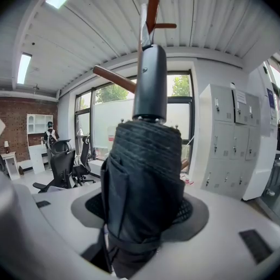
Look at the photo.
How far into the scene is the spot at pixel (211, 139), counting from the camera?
roughly 0.77 meters
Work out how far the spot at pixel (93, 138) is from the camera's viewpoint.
roughly 2.28 meters
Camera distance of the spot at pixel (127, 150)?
roughly 0.07 meters
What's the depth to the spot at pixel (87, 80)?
roughly 1.78 meters
